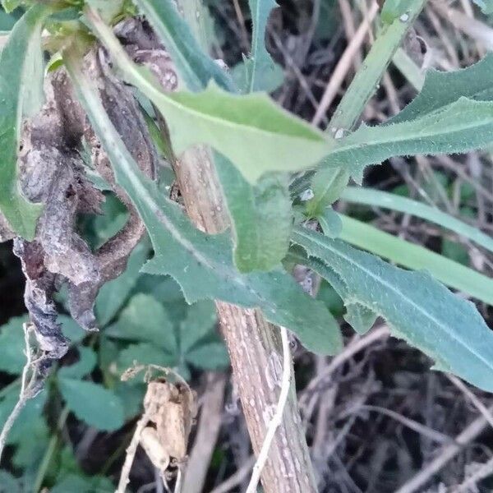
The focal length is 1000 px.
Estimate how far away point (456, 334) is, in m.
0.284
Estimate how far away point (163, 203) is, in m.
0.273
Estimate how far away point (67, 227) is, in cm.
27.7
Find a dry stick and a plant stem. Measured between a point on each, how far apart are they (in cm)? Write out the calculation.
Dry stick: pixel (347, 356), depth ≈ 42.9 cm
Plant stem: pixel (50, 450), depth ≈ 42.6 cm
Offset across the image ≈ 13.3 cm
Depth offset = 42.9 − 42.6 = 0.3 cm
Straight-line distance = √(offset across the image² + depth offset²) = √(13.3² + 0.3²) = 13.3 cm
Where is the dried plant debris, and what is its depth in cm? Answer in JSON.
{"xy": [74, 197], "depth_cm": 28.2}
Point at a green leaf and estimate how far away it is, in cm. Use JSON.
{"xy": [202, 247], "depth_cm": 27.4}
